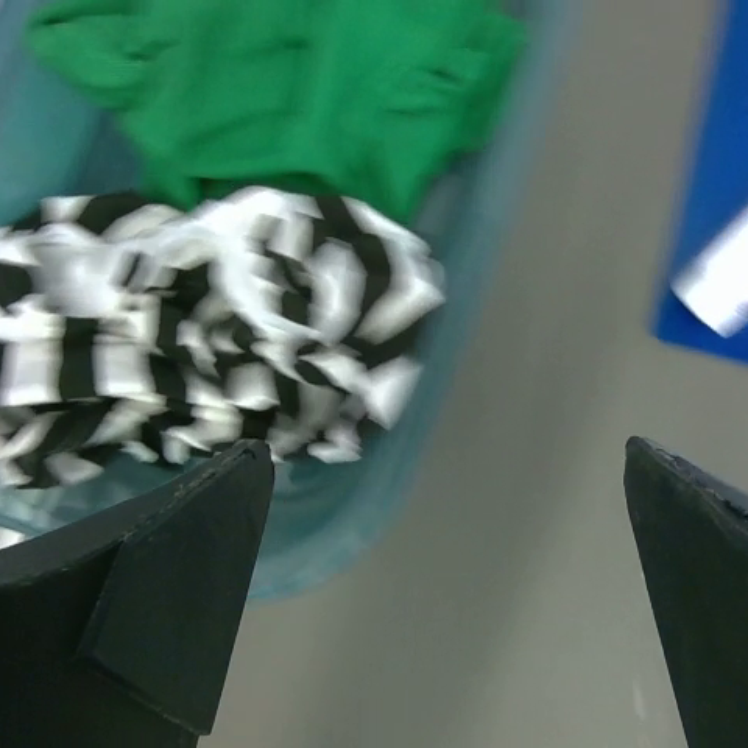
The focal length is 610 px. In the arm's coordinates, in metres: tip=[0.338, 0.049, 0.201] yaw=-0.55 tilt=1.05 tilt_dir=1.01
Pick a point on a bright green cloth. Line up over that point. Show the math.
Bright green cloth: pixel (320, 97)
Going straight down, the gripper lands at: (443, 471)
Gap right in the image ≈ -0.061 m
Gap up in the image ≈ 0.181 m
Image right, in the arm's axes = (cos(yaw), sin(yaw)) = (cos(-0.55), sin(-0.55)) = (0.853, -0.523)
Image up, in the arm's axes = (-sin(yaw), cos(yaw)) = (0.523, 0.853)
Move = gap right * image right + gap up * image up = -0.061 * (0.853, -0.523) + 0.181 * (0.523, 0.853) = (0.043, 0.186) m
Target = tip + move = (0.338, 0.049) + (0.043, 0.186) = (0.381, 0.235) m
Distance to move = sqrt(0.043^2 + 0.186^2) = 0.191 m
Lined up to begin with (within 0.02 m)? 0.191 >= 0.02, so no
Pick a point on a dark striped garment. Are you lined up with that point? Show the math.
Dark striped garment: pixel (112, 323)
Going straight down, the gripper lands at: (443, 471)
Gap right in the image ≈ -0.156 m
Gap up in the image ≈ 0.066 m
Image right, in the arm's axes = (cos(yaw), sin(yaw)) = (cos(-0.55), sin(-0.55)) = (0.853, -0.523)
Image up, in the arm's axes = (-sin(yaw), cos(yaw)) = (0.523, 0.853)
Move = gap right * image right + gap up * image up = -0.156 * (0.853, -0.523) + 0.066 * (0.523, 0.853) = (-0.099, 0.138) m
Target = tip + move = (0.338, 0.049) + (-0.099, 0.138) = (0.239, 0.187) m
Distance to move = sqrt((-0.099)^2 + 0.138^2) = 0.170 m
Lined up (within 0.02 m)? 0.170 >= 0.02, so no
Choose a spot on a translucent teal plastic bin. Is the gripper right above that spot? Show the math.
Translucent teal plastic bin: pixel (19, 141)
Going straight down, the gripper lands at: (443, 471)
Gap right in the image ≈ -0.205 m
Gap up in the image ≈ 0.154 m
Image right, in the arm's axes = (cos(yaw), sin(yaw)) = (cos(-0.55), sin(-0.55)) = (0.853, -0.523)
Image up, in the arm's axes = (-sin(yaw), cos(yaw)) = (0.523, 0.853)
Move = gap right * image right + gap up * image up = -0.205 * (0.853, -0.523) + 0.154 * (0.523, 0.853) = (-0.094, 0.239) m
Target = tip + move = (0.338, 0.049) + (-0.094, 0.239) = (0.244, 0.288) m
Distance to move = sqrt((-0.094)^2 + 0.239^2) = 0.257 m
Lined up (within 0.02 m)? 0.257 >= 0.02, so no
